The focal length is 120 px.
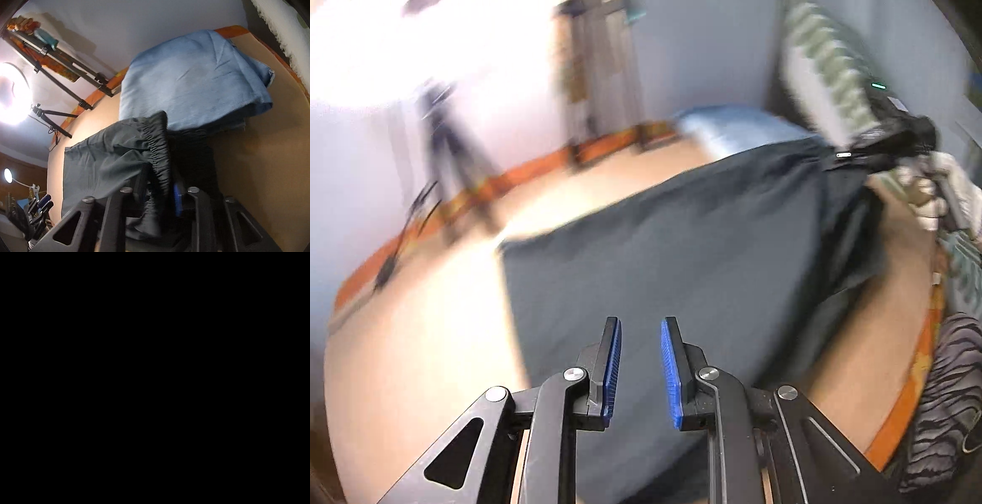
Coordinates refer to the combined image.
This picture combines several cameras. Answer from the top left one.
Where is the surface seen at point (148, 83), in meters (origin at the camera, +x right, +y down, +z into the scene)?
(-0.012, -0.077, 0.214)

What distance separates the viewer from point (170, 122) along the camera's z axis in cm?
15.5

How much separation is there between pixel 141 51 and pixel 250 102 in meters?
0.336

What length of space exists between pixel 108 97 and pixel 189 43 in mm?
265

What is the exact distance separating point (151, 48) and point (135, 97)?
0.150m

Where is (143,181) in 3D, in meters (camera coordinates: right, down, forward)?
(-0.009, 0.042, 0.086)

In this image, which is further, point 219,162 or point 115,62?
point 115,62

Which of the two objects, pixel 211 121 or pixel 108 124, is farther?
pixel 108 124

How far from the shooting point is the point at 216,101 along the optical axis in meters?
0.127

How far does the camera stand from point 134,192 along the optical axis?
0.072 metres

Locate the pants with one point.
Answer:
[98,165]

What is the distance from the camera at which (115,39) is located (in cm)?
27.7

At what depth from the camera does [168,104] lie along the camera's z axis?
170 millimetres

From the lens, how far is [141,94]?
0.211m

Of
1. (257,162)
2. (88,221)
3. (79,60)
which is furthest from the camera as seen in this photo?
(79,60)

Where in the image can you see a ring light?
(11, 94)

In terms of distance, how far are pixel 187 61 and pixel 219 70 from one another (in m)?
0.064

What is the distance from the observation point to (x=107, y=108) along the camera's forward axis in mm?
324

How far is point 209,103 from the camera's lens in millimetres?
133
